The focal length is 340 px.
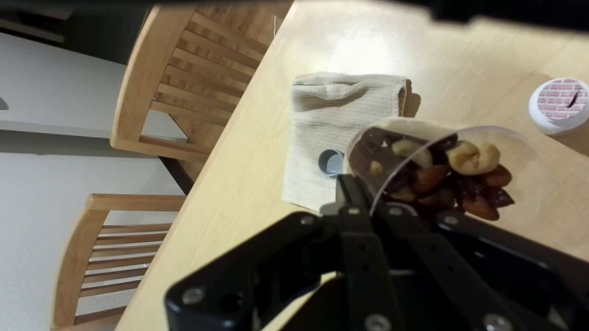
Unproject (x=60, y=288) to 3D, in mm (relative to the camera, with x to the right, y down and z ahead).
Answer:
(-541, 280, 774)

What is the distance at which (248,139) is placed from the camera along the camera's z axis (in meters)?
0.667

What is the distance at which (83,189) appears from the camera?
59.12 inches

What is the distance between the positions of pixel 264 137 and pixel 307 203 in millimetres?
165

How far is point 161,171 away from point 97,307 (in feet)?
3.818

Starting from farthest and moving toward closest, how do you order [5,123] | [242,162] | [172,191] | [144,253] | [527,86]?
1. [172,191]
2. [5,123]
3. [144,253]
4. [242,162]
5. [527,86]

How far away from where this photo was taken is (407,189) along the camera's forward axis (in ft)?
0.521

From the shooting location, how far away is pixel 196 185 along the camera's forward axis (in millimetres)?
762

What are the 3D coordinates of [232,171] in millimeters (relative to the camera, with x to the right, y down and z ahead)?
(-132, 11, 692)

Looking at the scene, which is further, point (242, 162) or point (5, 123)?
point (5, 123)

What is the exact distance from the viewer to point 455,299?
0.253 ft

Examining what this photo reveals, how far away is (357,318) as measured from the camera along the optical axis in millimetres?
70

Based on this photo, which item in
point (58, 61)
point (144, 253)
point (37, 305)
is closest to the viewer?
point (144, 253)

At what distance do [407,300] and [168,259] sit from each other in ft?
2.712

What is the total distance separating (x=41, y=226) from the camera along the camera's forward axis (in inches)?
48.29

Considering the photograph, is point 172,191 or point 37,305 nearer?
point 37,305

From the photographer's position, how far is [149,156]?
205.1 centimetres

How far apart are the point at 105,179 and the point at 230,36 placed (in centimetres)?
120.6

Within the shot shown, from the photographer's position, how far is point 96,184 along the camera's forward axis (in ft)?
5.174

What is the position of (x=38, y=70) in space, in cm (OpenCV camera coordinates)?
(-138.8, -51.5, 181.9)

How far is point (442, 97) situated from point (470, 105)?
37 mm

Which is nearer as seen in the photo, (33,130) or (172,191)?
(33,130)

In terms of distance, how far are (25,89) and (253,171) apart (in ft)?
5.145
